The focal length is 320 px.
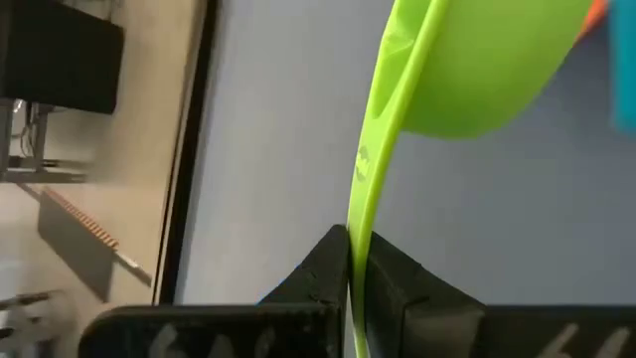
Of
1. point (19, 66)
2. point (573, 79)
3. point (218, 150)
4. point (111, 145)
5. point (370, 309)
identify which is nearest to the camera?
point (370, 309)

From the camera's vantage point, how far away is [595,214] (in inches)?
6.56

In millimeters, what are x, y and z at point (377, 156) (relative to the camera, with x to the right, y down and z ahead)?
(13, -6, 75)

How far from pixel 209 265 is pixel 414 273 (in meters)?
0.306

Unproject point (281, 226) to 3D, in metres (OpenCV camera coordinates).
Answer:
(-0.034, 0.039, 0.283)

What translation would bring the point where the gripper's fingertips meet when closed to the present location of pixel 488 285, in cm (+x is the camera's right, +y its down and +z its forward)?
(9.1, 4.4, 8.4)

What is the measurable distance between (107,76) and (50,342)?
6.907 feet

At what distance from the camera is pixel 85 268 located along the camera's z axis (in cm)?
228.6

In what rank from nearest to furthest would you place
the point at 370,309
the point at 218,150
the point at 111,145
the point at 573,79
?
the point at 370,309 < the point at 573,79 < the point at 218,150 < the point at 111,145

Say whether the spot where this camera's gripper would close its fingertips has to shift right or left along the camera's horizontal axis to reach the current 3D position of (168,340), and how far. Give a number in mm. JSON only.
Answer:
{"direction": "left", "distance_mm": 27}

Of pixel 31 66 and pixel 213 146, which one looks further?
pixel 31 66

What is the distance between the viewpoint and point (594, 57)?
0.168 metres

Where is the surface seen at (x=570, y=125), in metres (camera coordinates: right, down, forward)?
(0.136, -0.031, 0.173)

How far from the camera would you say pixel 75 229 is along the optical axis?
94.77 inches

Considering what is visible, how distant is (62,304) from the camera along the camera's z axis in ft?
8.188

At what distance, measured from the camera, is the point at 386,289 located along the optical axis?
0.223ft

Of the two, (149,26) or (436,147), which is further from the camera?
(149,26)

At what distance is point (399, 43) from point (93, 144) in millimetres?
2770

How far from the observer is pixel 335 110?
10.07 inches

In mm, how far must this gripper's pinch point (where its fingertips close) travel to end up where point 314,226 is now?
156

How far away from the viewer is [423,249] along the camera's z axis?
0.705ft

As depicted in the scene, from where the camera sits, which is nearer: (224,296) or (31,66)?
(224,296)

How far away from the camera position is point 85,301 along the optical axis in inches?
89.37

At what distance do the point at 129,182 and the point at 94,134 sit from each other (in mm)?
615

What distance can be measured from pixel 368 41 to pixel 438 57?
196 mm

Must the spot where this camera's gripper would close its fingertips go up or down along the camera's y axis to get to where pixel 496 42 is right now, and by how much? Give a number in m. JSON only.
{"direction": "up", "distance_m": 0.046}

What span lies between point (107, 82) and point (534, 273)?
8.526ft
